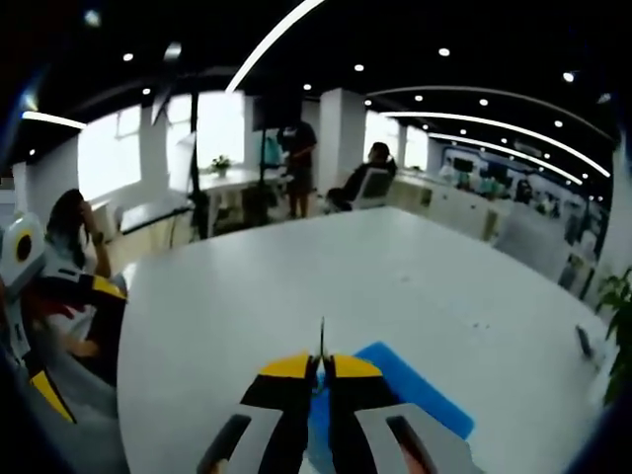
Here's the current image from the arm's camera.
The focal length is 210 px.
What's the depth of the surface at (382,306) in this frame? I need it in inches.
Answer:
14.9
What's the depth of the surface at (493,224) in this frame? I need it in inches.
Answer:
80.2
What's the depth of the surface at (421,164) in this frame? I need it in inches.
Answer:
193.9
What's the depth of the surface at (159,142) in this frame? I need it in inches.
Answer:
96.1
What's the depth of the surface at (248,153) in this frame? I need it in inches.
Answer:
139.4
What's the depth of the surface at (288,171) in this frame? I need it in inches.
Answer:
88.5
